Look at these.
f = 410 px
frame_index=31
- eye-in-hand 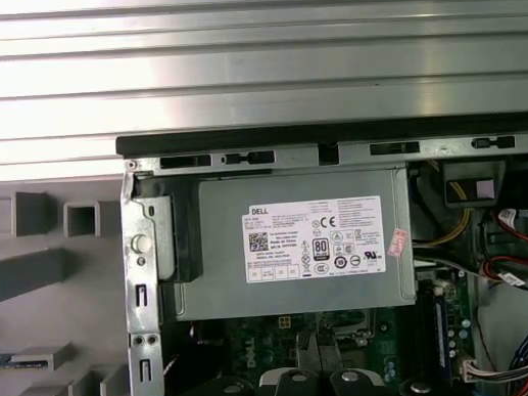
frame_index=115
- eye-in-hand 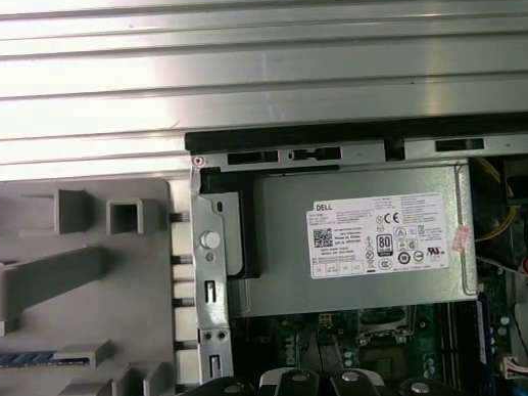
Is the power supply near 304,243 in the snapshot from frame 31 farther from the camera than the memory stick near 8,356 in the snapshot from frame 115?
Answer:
no
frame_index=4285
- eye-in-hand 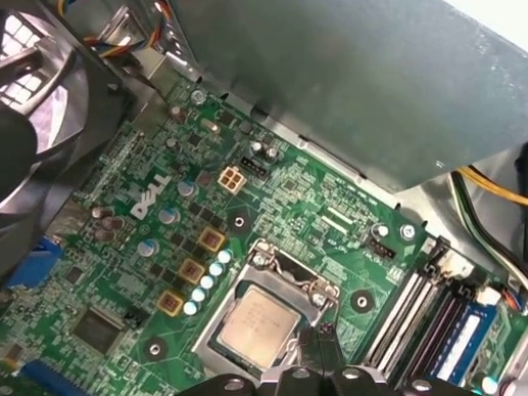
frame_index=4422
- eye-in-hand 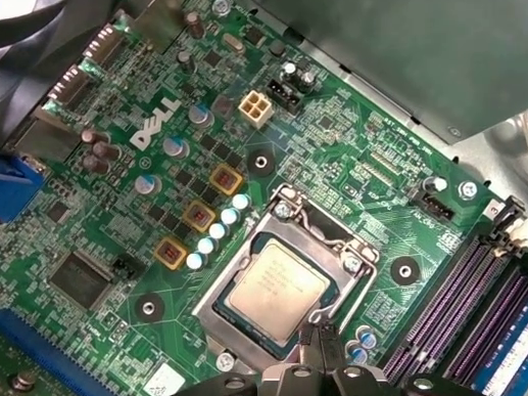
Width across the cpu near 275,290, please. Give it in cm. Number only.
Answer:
3.0
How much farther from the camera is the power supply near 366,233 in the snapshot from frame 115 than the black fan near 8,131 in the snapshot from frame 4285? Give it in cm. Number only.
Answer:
11.0
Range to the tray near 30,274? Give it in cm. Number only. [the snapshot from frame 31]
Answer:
32.2
